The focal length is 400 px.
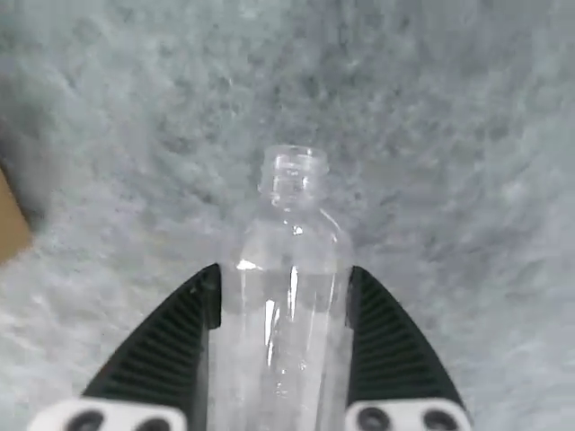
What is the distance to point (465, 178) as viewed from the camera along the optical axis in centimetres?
13.2

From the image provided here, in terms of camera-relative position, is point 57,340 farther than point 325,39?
Yes

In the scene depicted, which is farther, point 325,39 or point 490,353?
point 490,353

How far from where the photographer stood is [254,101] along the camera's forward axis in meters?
0.125

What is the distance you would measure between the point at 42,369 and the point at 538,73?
215 mm

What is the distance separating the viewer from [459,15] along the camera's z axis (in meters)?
0.113

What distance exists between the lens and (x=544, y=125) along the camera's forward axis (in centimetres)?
12.4

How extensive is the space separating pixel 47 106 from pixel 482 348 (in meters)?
0.177

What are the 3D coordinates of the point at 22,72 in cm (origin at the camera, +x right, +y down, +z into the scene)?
(-8.5, -4.5, 12.5)

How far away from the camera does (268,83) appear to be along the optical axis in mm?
123

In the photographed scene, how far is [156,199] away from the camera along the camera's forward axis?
0.140 m

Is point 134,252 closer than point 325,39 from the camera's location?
No

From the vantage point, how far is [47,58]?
0.123 meters

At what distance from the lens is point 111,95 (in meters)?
0.126

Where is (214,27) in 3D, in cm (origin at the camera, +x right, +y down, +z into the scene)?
(-2.3, -5.4, 11.7)

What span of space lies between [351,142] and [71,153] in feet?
0.303

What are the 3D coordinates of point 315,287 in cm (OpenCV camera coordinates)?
(0.7, 2.5, 13.9)

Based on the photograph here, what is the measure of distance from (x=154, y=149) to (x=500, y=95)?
109 millimetres

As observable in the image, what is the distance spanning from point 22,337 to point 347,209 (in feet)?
0.468

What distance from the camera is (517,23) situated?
0.113 meters

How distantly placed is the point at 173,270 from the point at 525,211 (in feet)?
0.409
